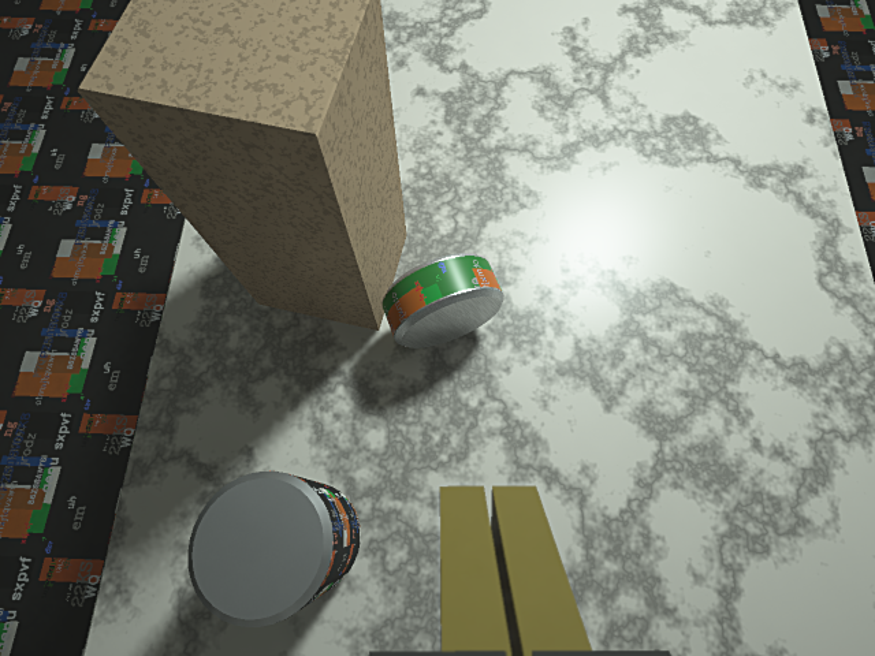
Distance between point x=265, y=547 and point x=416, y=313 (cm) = 16.1 cm
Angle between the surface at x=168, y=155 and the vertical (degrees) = 0°
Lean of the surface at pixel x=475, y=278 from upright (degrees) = 60°
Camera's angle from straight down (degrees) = 20°
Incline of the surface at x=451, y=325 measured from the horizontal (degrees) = 90°
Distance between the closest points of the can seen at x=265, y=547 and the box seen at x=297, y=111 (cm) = 12.3 cm
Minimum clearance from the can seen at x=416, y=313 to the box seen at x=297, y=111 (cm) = 0.5 cm
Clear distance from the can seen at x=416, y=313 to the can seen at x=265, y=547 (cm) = 10.9 cm
